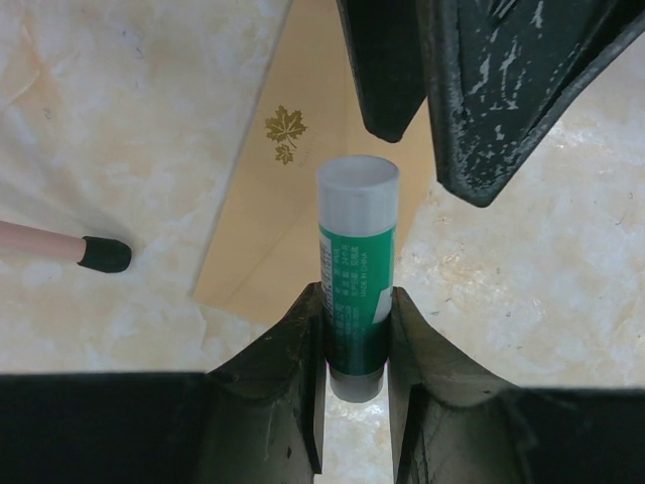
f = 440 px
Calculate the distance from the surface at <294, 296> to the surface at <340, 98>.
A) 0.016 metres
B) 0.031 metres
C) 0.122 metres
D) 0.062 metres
C
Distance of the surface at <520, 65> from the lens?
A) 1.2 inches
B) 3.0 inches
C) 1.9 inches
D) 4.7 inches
B
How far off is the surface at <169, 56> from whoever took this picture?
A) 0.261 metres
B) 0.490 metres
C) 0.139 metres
A
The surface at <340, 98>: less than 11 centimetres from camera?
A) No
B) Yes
A
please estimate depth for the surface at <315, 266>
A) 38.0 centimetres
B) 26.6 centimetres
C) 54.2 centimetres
B
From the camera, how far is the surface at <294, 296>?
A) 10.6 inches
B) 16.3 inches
A
